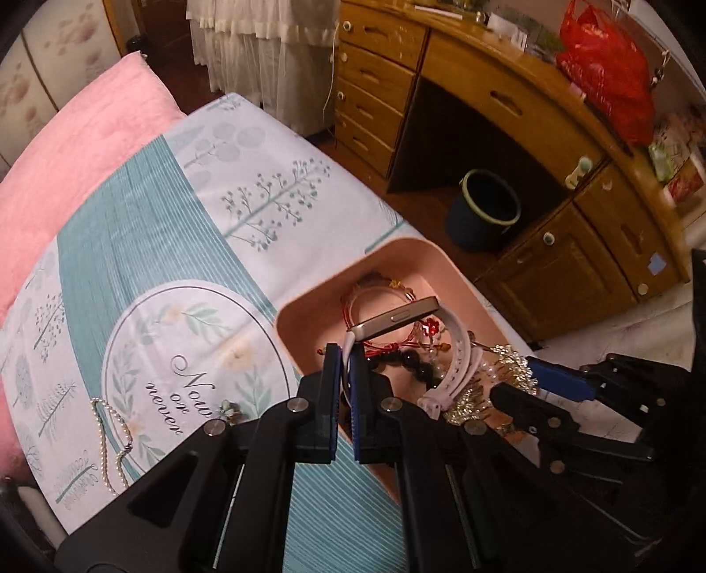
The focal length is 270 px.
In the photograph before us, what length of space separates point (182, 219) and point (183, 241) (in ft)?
0.089

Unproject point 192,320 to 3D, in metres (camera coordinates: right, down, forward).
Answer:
(-0.133, 0.037, 0.205)

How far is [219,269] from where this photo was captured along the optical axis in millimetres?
223

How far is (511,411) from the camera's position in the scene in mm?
118

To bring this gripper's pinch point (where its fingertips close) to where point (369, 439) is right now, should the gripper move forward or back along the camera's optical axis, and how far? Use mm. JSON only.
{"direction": "back", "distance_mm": 63}

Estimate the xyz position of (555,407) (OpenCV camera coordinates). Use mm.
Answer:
(107, 67, 96)

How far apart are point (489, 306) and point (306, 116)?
1101mm

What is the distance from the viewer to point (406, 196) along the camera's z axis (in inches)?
42.65

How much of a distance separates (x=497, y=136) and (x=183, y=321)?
3.523 feet

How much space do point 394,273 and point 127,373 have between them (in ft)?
0.867

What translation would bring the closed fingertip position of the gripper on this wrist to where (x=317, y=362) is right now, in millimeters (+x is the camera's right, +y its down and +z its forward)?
(-21, 30, 67)

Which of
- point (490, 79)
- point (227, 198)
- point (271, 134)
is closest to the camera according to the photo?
point (227, 198)

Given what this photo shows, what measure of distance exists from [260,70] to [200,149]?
950 mm

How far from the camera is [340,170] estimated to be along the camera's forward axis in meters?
0.270

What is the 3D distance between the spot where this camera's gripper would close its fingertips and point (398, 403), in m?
0.055

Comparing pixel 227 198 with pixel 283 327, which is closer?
pixel 283 327

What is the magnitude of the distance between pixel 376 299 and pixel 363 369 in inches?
4.78

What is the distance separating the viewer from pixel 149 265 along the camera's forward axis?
22.0 cm

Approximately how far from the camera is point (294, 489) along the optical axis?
0.161m

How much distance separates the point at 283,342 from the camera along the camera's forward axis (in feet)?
0.526

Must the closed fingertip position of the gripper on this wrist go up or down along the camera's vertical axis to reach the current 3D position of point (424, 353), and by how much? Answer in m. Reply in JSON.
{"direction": "down", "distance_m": 0.024}

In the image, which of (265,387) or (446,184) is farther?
(446,184)

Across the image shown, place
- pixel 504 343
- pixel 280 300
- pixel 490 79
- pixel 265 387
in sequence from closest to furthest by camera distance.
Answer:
pixel 504 343 → pixel 265 387 → pixel 280 300 → pixel 490 79

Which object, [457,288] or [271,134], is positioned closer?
[457,288]

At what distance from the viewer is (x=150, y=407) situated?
17.2 centimetres

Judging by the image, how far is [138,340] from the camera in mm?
193

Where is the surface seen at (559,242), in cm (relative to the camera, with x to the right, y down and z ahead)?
(55.2, -9.1, 54.1)
